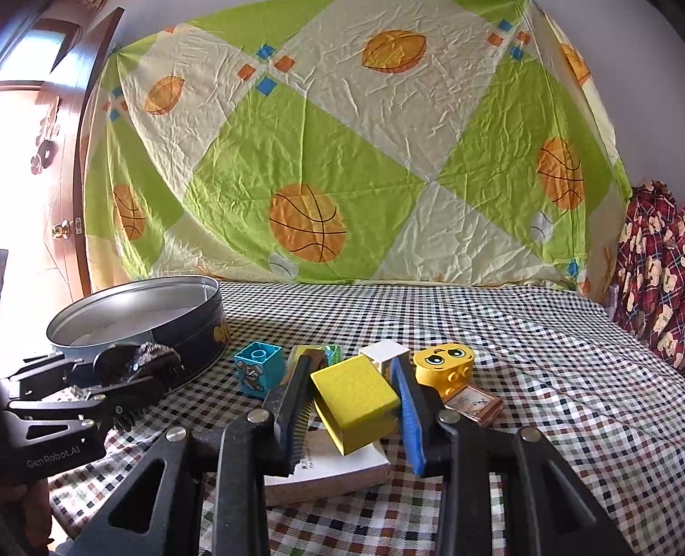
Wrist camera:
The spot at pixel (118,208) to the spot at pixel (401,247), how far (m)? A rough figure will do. 0.74 m.
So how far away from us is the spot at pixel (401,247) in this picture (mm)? 527 mm.
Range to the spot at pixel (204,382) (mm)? 240 mm.
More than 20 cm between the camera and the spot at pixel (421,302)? Yes.
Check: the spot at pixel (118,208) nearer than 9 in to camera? No.
